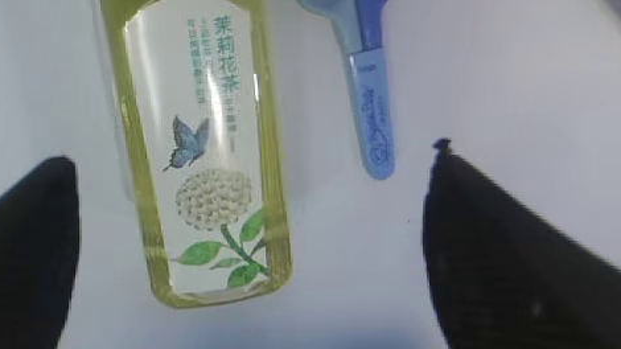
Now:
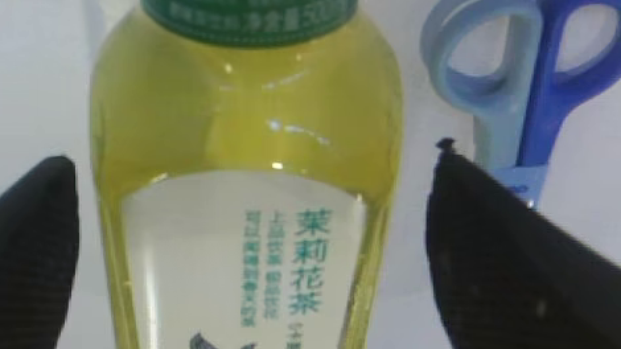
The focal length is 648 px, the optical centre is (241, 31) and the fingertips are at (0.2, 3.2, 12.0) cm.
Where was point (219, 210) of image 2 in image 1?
[173, 22]
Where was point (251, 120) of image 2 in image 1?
out of view
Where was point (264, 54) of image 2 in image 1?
out of view
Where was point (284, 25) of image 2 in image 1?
out of view
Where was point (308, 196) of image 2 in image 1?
[217, 8]
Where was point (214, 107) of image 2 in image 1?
out of view
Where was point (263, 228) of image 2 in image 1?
[198, 30]
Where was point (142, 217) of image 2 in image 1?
[135, 30]
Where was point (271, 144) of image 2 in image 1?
out of view
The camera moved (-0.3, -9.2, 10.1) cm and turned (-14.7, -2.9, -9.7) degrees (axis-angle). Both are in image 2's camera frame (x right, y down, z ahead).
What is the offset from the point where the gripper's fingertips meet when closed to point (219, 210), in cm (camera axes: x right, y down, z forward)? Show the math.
In image 1: (173, 22)
Lens distortion: small
With the camera's turn undone = (173, 22) rotated by (14.7, 2.9, 9.7) degrees = (221, -157)
Shift in y = -157 − 210 = -367 px
Pixels from centre = -157 − 31 = -188 px
Depth = (focal length × move down − pixels from centre × move ahead) ÷ shift = (648 × (-9.2) − (-188) × 10.1) ÷ (-367) = (-5961.6 − (-1898.8)) ÷ (-367) = -4062.8 ÷ (-367) = 11.1 cm
Right of the camera = (x − centre x) × depth ÷ focal length = (219 − 241) × 11.1 ÷ 648 = -0.4 cm
Down from the camera = (y − centre y) × depth ÷ focal length = (210 − 31) × 11.1 ÷ 648 = 3.1 cm
Offset = (right, down, depth) − fingertips = (-0.4, 3.1, 11.1) − (0.2, 3.2, 12.0) = (-0.6, -0.1, -0.9) cm
Would closing now pinch that exact spot? yes
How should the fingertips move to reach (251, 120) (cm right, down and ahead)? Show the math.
In image 1: out of view, so can't triangulate
Estimated depth ≈ 10.7 cm
Right of the camera = (x − centre x) × depth ÷ focal length = (251 − 241) × 10.7 ÷ 648 = 0.2 cm
Down from the camera = (y − centre y) × depth ÷ focal length = (120 − 31) × 10.7 ÷ 648 = 1.5 cm
Offset = (right, down, depth) − fingertips = (0.2, 1.5, 10.7) − (0.2, 3.2, 12.0) = (0.0, -1.7, -1.3) cm
Would closing now pinch that exact spot? no
